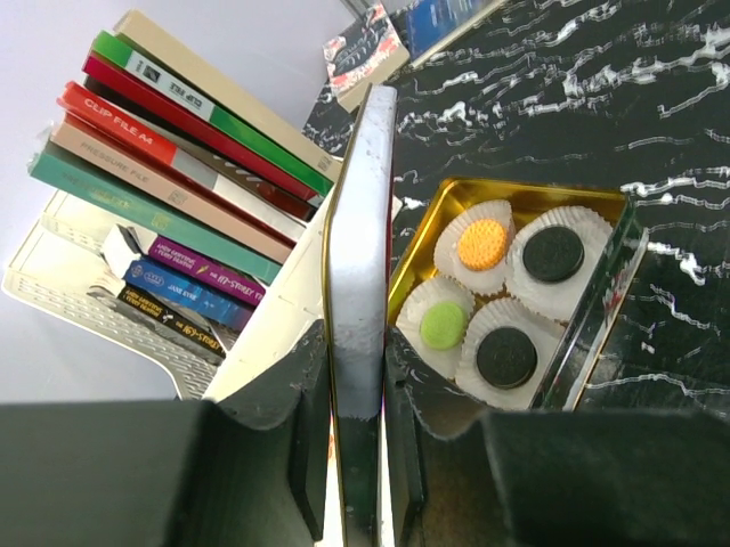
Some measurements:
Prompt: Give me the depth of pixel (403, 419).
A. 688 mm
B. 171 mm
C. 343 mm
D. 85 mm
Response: D. 85 mm

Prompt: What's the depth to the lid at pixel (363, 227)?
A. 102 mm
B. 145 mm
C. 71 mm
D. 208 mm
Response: A. 102 mm

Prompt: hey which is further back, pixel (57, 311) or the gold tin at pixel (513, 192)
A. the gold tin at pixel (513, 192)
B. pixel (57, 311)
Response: B. pixel (57, 311)

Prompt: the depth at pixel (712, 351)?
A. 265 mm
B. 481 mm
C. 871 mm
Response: A. 265 mm

